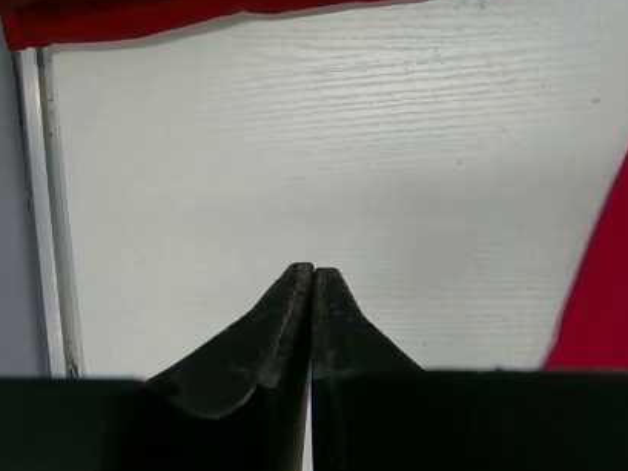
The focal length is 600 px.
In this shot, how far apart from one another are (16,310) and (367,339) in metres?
0.35

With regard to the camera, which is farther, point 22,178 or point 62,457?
point 22,178

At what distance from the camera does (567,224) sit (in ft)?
1.01

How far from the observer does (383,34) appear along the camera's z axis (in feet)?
1.01

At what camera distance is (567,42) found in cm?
29.4

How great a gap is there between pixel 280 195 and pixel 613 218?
0.575 feet

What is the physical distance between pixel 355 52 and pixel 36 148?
0.20 m

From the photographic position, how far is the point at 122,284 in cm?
35.6

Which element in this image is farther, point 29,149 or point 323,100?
point 29,149

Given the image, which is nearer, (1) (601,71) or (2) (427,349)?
(1) (601,71)

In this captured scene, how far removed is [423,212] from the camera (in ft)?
1.05

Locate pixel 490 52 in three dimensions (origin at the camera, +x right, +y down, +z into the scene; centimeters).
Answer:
(9.1, -9.4, 30.1)

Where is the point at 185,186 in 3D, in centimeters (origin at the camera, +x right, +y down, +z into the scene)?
(-7.2, -2.8, 34.0)

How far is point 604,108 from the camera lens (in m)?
0.30

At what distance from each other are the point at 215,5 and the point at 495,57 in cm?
14.4

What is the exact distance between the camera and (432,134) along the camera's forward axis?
1.026 feet

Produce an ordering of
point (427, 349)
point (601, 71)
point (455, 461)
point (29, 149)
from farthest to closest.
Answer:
point (29, 149) > point (427, 349) > point (601, 71) > point (455, 461)

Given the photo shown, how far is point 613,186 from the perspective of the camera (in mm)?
301

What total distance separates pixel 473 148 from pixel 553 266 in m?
0.07

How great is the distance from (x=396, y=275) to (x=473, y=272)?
0.04 metres

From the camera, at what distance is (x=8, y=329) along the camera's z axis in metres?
0.38

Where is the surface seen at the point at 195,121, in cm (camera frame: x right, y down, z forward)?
(-6.5, -6.3, 33.3)

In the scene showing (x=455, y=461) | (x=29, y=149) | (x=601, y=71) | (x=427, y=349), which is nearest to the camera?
(x=455, y=461)
